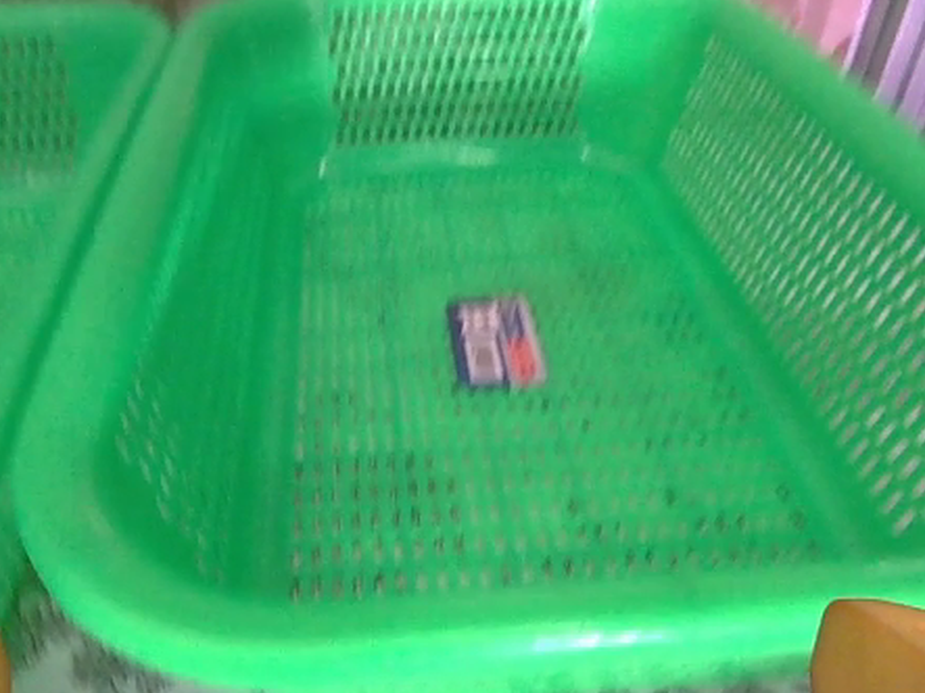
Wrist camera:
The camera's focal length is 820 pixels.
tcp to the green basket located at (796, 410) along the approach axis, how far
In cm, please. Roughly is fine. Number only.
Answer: 19
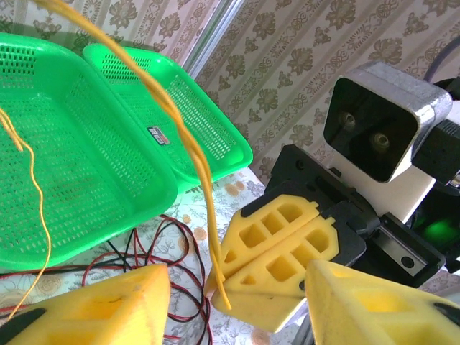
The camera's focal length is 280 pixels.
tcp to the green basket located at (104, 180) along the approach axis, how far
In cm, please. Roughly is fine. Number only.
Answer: 36
